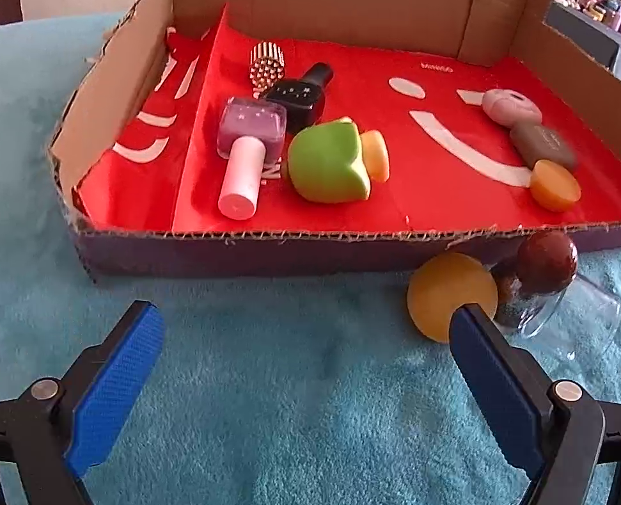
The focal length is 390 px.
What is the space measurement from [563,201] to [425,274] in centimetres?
12.5

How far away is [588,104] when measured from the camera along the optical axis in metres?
0.260

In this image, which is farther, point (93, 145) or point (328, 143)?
point (328, 143)

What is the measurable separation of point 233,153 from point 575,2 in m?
1.753

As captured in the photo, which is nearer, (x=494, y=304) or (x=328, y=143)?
(x=494, y=304)

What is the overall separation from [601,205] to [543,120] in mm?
112

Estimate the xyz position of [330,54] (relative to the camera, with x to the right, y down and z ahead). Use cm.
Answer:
(1.8, -16.9, 30.8)

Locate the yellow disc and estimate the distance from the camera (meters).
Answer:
(448, 294), 0.147 meters

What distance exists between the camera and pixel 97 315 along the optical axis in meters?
0.137

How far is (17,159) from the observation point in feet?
0.595

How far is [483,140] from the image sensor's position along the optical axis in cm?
25.7

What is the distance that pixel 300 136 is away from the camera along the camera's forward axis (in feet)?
0.583

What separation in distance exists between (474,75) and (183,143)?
0.978 feet

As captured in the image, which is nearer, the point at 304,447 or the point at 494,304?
the point at 304,447

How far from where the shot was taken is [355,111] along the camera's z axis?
250 millimetres

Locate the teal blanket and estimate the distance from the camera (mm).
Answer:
(275, 431), 123 mm

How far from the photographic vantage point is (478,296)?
0.145m

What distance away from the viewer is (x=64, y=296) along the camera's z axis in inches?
5.45

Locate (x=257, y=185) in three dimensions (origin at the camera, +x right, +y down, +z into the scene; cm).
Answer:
(-2.4, -3.0, 17.4)
